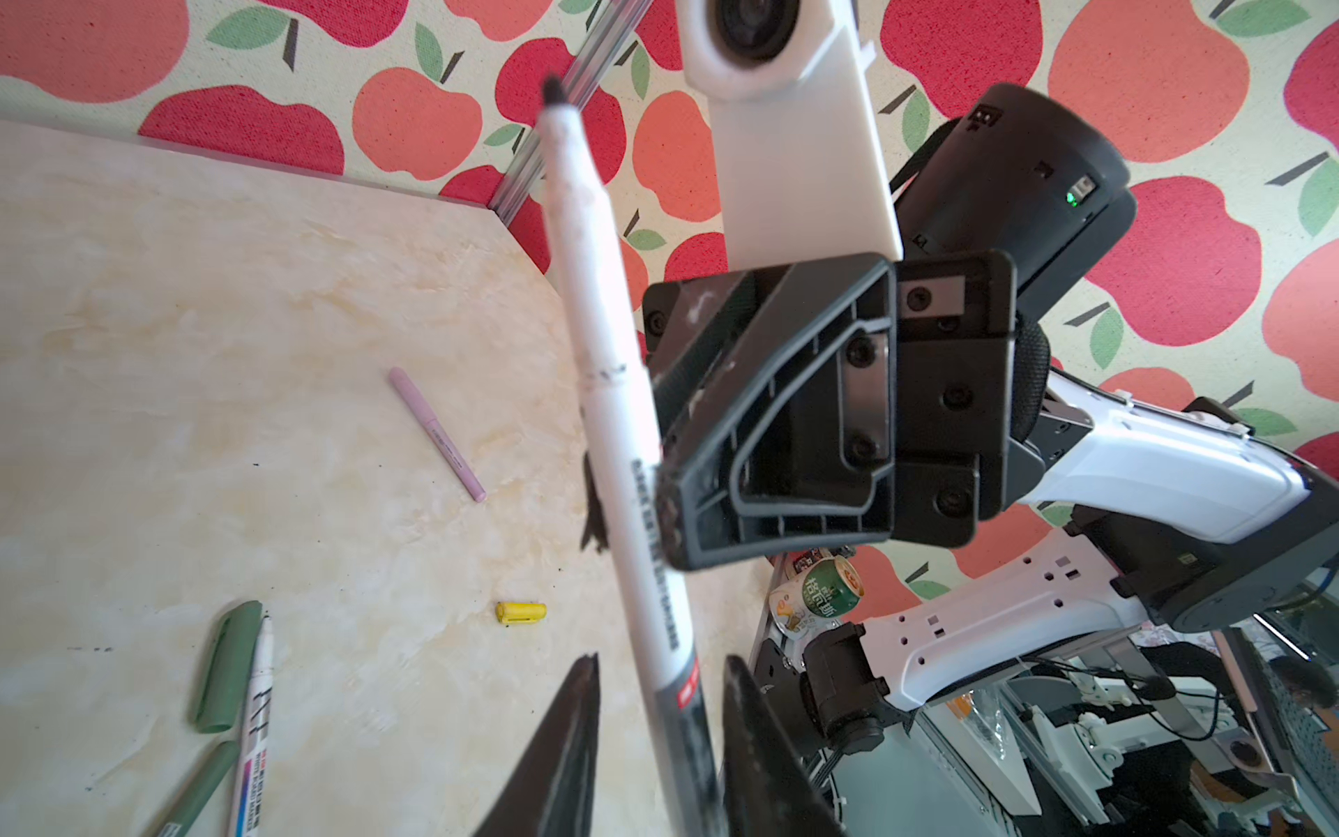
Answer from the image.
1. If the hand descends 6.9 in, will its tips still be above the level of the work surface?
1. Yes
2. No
1
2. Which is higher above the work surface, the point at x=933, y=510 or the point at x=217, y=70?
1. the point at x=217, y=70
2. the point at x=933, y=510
2
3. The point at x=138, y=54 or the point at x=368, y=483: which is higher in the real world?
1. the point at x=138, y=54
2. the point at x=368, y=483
1
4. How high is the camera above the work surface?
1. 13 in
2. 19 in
1
